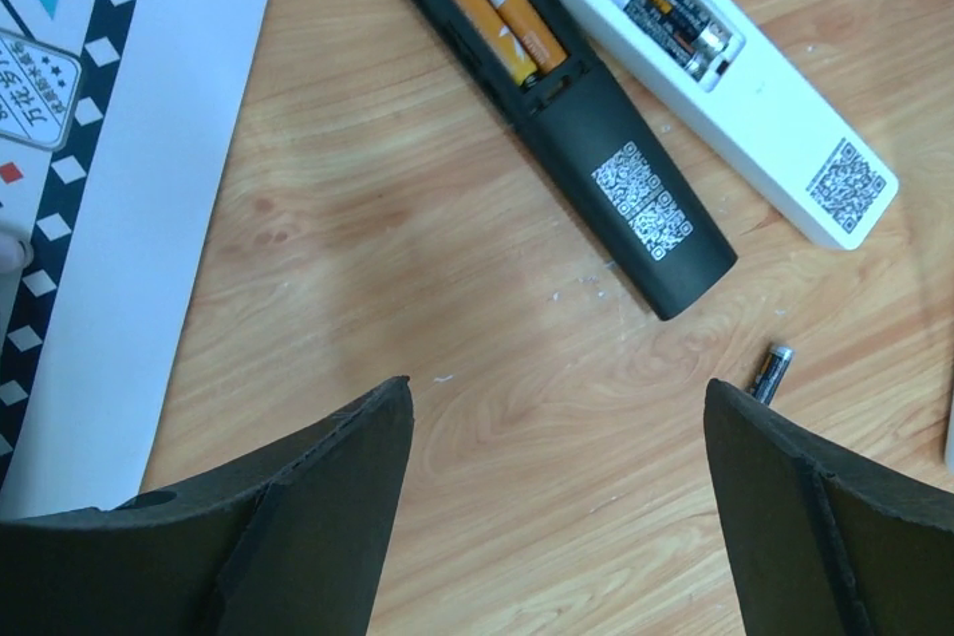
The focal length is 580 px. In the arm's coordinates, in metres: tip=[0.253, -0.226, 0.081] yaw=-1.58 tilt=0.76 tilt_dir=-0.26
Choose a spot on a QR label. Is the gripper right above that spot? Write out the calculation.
QR label: pixel (633, 188)
Going straight down, the gripper lands at: (512, 334)
Error right in the picture ≈ 0.041 m
Error up in the picture ≈ 0.054 m
Picture right, in the arm's axes = (cos(yaw), sin(yaw)) = (cos(-1.58), sin(-1.58)) = (-0.009, -1.000)
Picture up, in the arm's axes = (-sin(yaw), cos(yaw)) = (1.000, -0.009)
Move = error right · picture right + error up · picture up = 0.041 · (-0.009, -1.000) + 0.054 · (1.000, -0.009) = (0.054, -0.041) m
New position = tip + move = (0.253, -0.226) + (0.054, -0.041) = (0.307, -0.267) m
Distance to move = √(0.054² + (-0.041)²) = 0.068 m
Lined up (within 0.02 m)? 0.068 ≥ 0.02, so no
